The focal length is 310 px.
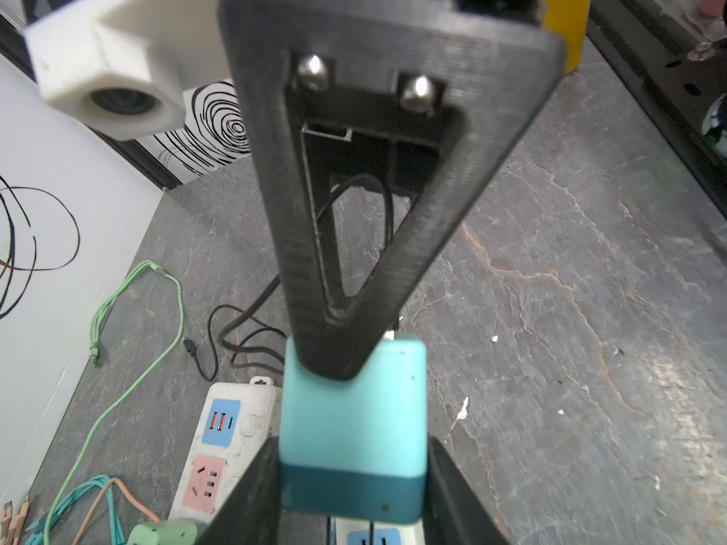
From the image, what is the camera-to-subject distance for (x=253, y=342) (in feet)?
1.071

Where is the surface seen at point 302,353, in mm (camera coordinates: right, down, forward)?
(-16, 19, 76)

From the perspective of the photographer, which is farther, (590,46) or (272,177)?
(590,46)

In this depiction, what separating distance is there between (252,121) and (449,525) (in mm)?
91

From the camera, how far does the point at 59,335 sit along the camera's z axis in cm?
44.0

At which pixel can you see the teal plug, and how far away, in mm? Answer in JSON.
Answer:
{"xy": [352, 414], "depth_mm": 79}

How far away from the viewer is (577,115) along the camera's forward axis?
0.991ft

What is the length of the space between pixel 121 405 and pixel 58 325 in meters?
0.200

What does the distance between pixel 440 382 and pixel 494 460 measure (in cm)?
5.6

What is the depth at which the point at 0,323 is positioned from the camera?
0.388 metres

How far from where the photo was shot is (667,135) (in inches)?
10.02

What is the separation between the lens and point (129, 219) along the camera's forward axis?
1.859 feet

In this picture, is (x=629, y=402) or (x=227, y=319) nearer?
(x=629, y=402)

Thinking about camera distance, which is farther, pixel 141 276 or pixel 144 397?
pixel 141 276

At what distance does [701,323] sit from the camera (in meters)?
0.193

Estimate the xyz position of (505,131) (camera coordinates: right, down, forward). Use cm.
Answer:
(2.7, -2.5, 6.0)

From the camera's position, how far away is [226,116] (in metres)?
0.547

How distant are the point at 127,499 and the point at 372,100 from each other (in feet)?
1.350
